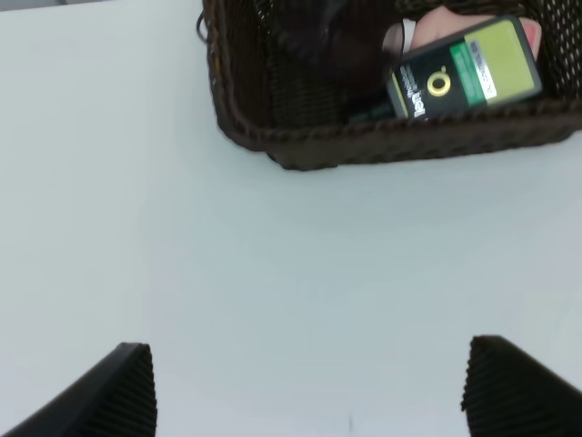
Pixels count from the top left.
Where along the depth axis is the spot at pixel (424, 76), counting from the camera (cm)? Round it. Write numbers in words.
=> Forty-one centimetres
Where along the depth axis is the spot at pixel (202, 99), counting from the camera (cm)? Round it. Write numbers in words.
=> Forty-eight centimetres
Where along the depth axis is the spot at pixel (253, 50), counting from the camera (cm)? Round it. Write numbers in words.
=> Forty-five centimetres
